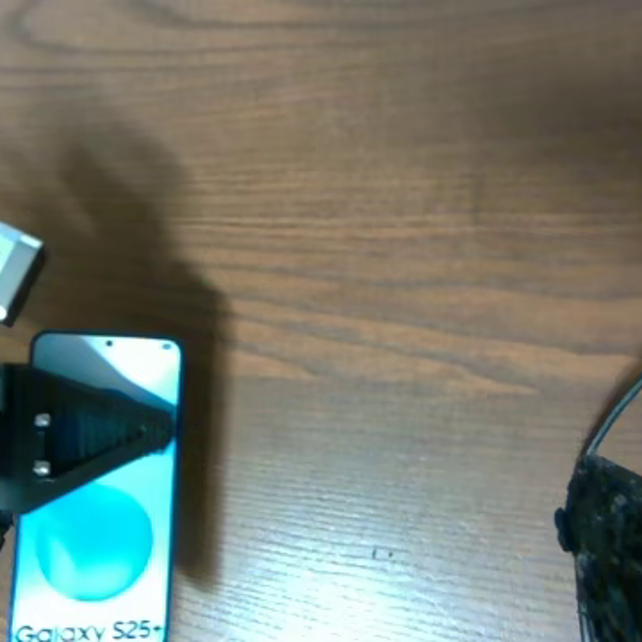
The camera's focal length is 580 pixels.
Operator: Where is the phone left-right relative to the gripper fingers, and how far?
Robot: The TCP must translate sideways to align with the phone, by 79 mm to the left.
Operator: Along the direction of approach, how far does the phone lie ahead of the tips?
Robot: Moving straight along its axis, the tool tip reaches the level of the phone after 141 mm.
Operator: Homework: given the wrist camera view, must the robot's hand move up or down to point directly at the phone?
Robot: Pointing the TCP at the phone means moving it in the image down.
